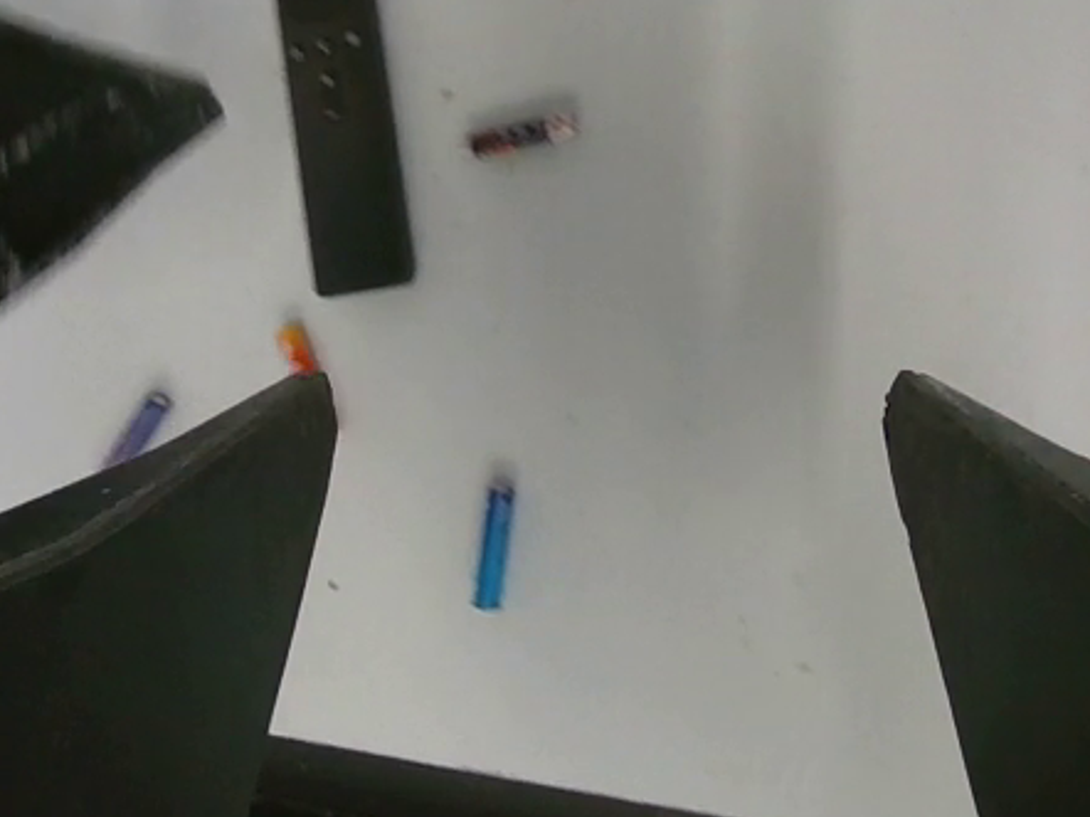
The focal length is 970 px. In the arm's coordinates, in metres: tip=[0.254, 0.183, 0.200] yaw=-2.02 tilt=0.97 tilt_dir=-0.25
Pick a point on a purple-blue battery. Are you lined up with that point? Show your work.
Purple-blue battery: at (146, 423)
Spot straight below the gripper: (769, 361)
Gap right in the image ≈ -0.242 m
Gap up in the image ≈ -0.023 m
Image right, in the arm's axes = (cos(yaw), sin(yaw)) = (cos(-2.02), sin(-2.02)) = (-0.434, -0.901)
Image up, in the arm's axes = (-sin(yaw), cos(yaw)) = (0.901, -0.434)
Move = gap right * image right + gap up * image up = -0.242 * (-0.434, -0.901) + (-0.023) * (0.901, -0.434) = (0.084, 0.228) m
Target = tip + move = (0.254, 0.183) + (0.084, 0.228) = (0.338, 0.411) m
Length of the move = sqrt(0.084^2 + 0.228^2) = 0.243 m
Lined up (within 0.02 m)? 0.243 >= 0.02, so no
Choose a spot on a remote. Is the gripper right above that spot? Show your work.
Remote: at (326, 8)
Spot straight below the gripper: (769, 361)
Gap right in the image ≈ -0.154 m
Gap up in the image ≈ 0.129 m
Image right, in the arm's axes = (cos(yaw), sin(yaw)) = (cos(-2.02), sin(-2.02)) = (-0.434, -0.901)
Image up, in the arm's axes = (-sin(yaw), cos(yaw)) = (0.901, -0.434)
Move = gap right * image right + gap up * image up = -0.154 * (-0.434, -0.901) + 0.129 * (0.901, -0.434) = (0.183, 0.083) m
Target = tip + move = (0.254, 0.183) + (0.183, 0.083) = (0.437, 0.266) m
Length of the move = sqrt(0.183^2 + 0.083^2) = 0.201 m
Lined up (within 0.02 m)? 0.201 >= 0.02, so no
